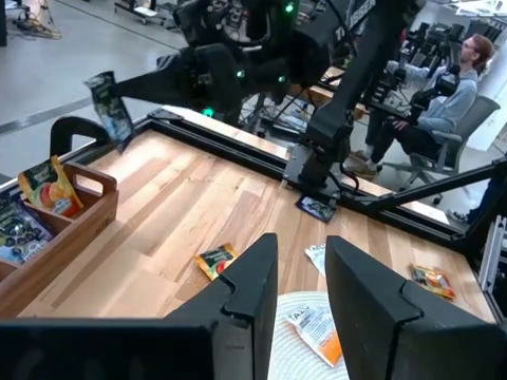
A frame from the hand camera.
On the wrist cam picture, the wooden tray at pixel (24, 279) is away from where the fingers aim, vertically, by 12.7 centimeters down.
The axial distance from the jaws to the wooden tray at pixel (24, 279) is 17.1 centimeters.
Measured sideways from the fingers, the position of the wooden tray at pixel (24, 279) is 24.5 centimeters left.
